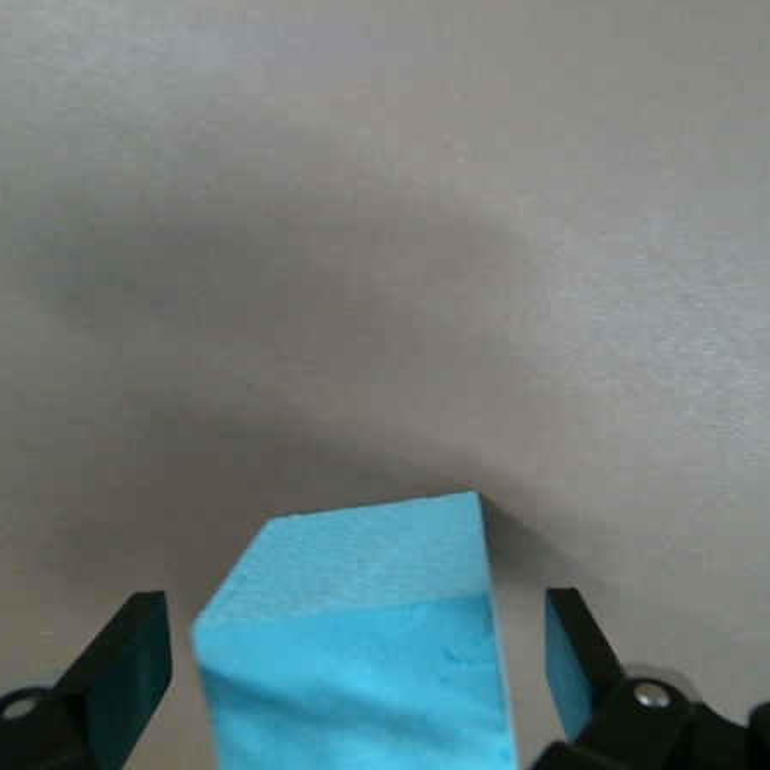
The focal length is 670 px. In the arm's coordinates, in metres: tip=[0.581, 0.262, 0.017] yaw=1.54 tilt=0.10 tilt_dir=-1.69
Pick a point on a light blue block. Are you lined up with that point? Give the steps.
Light blue block: at (347, 639)
Spot straight below the gripper: (359, 601)
Error right in the image ~ 0.004 m
Error up in the image ~ 0.011 m (measured in the arm's xy plane; from this camera angle, the point appears below the landing spot)
Image right, in the arm's axes = (cos(yaw), sin(yaw)) = (cos(1.54), sin(1.54)) = (0.031, 1.000)
Image up, in the arm's axes = (-sin(yaw), cos(yaw)) = (-1.000, 0.031)
Move = error right * image right + error up * image up = 0.004 * (0.031, 1.000) + 0.011 * (-1.000, 0.031) = (-0.011, 0.004) m
New position = tip + move = (0.581, 0.262) + (-0.011, 0.004) = (0.570, 0.266) m
Length of the move = sqrt((-0.011)**2 + 0.004**2) = 0.012 m
Lined up (within 0.02 m)? 0.012 < 0.02, so yes
